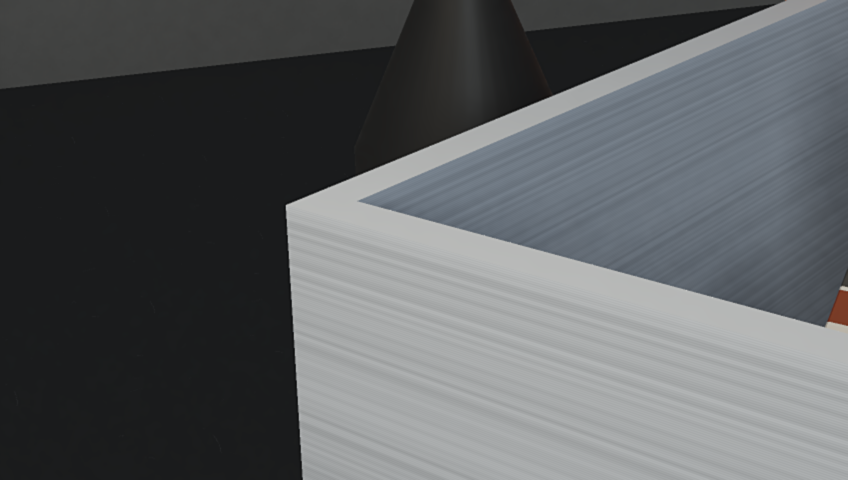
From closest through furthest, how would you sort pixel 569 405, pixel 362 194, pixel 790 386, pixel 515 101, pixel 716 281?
1. pixel 790 386
2. pixel 569 405
3. pixel 362 194
4. pixel 515 101
5. pixel 716 281

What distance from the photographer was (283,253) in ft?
8.829

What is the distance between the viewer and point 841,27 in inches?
22.52

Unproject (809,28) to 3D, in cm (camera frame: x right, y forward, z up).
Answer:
(14.3, 54.9, 7.9)

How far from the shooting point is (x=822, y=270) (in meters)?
0.611

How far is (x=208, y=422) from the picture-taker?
6.909 ft

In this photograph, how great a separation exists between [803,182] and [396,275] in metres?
0.278

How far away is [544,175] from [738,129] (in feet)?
0.398

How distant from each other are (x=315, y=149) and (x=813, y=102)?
8.903 ft

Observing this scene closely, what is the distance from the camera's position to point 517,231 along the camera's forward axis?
1.394 feet

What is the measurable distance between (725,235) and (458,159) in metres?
0.171

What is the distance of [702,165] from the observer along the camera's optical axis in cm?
50.6

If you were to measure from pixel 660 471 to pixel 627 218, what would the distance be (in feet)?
0.557

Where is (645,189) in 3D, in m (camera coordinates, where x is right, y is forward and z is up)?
(0.072, 0.479, 0.016)

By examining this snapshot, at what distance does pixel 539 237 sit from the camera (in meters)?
0.435

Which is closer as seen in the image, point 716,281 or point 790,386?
point 790,386

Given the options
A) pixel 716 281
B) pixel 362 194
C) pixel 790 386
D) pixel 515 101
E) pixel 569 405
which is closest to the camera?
pixel 790 386

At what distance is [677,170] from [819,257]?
0.460 feet

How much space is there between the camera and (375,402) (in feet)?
1.197

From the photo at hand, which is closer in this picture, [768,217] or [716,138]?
[716,138]

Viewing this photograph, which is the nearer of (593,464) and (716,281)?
(593,464)

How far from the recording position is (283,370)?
88.69 inches

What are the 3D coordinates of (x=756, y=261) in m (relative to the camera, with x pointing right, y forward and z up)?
(0.126, 0.558, -0.008)
